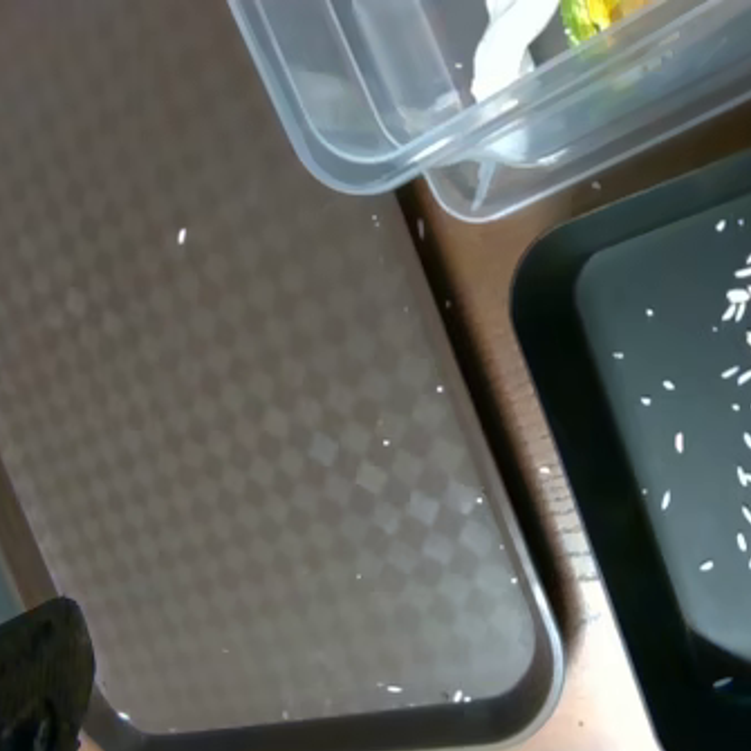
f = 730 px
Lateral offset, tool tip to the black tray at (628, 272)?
Right 6.0 cm.
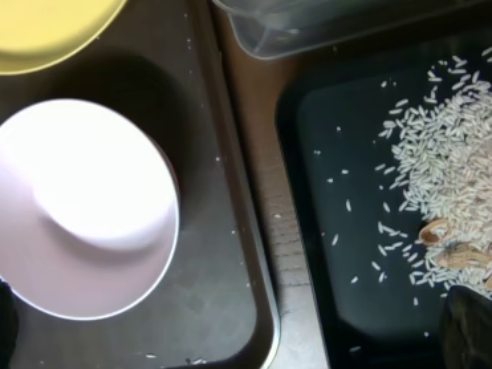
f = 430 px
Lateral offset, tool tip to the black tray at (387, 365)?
Right 9.8 cm.
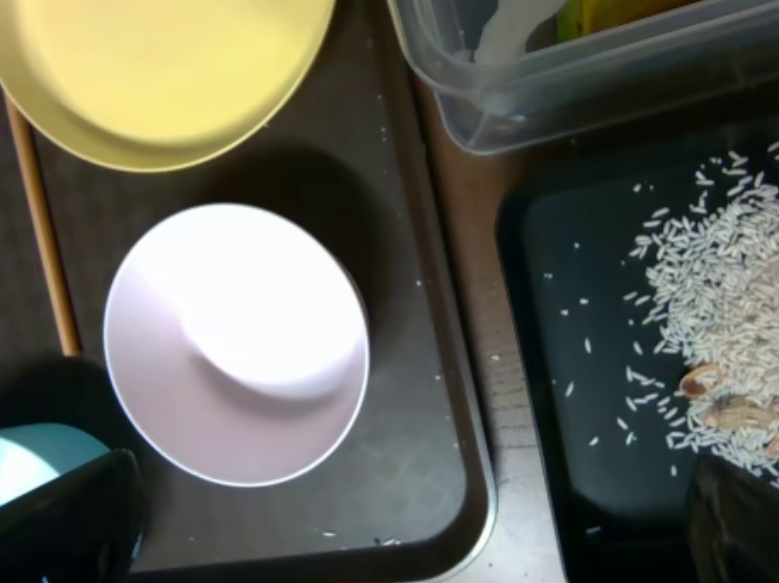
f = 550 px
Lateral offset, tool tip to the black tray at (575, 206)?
Right 7.2 cm.
